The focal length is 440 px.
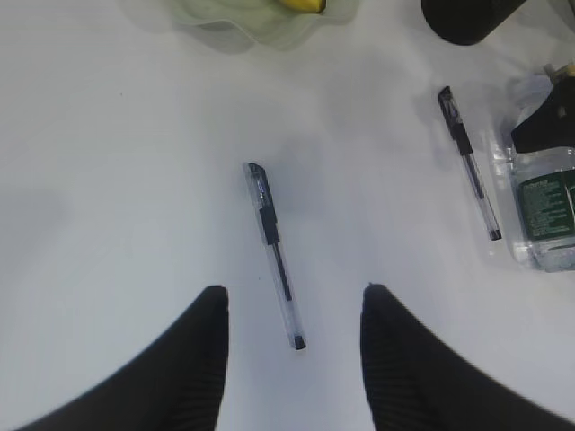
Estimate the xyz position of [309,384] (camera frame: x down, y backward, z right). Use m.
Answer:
(0.141, -0.340, 0.017)

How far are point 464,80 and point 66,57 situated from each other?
362 mm

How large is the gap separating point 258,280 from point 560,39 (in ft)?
1.384

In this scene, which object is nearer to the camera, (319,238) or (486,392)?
(486,392)

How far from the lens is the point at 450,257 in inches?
15.49

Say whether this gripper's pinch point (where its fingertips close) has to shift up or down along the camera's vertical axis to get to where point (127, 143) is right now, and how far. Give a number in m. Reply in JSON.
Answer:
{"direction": "up", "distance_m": 0.077}

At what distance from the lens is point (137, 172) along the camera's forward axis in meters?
0.345

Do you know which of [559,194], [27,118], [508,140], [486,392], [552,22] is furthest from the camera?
[552,22]

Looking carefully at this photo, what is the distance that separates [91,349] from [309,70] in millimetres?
287

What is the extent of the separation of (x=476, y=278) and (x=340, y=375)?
0.497 feet

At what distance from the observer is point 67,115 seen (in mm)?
343

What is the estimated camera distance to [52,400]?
0.299 metres

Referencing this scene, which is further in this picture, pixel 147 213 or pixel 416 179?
pixel 416 179

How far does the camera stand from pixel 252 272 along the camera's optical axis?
13.73 inches

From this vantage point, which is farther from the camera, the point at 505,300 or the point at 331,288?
the point at 505,300

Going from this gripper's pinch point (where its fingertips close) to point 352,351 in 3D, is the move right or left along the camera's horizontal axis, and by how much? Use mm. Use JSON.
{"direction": "right", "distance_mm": 50}

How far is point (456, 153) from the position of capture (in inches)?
16.50

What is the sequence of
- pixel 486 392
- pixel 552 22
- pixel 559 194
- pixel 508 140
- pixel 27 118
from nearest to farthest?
pixel 486 392, pixel 27 118, pixel 559 194, pixel 508 140, pixel 552 22

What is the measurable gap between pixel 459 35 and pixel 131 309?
1.271 ft

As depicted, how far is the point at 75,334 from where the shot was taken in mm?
311

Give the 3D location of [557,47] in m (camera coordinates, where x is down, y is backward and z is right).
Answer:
(-0.166, -0.481, 0.291)

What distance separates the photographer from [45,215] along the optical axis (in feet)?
1.060

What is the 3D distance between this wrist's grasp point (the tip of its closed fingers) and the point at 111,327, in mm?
242

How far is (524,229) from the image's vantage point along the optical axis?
1.371ft

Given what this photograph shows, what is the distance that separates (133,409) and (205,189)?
295 millimetres

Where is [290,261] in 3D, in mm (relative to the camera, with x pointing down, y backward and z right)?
(50, -358, 2)

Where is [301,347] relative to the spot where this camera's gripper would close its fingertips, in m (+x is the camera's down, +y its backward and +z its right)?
(0.082, -0.220, 0.008)
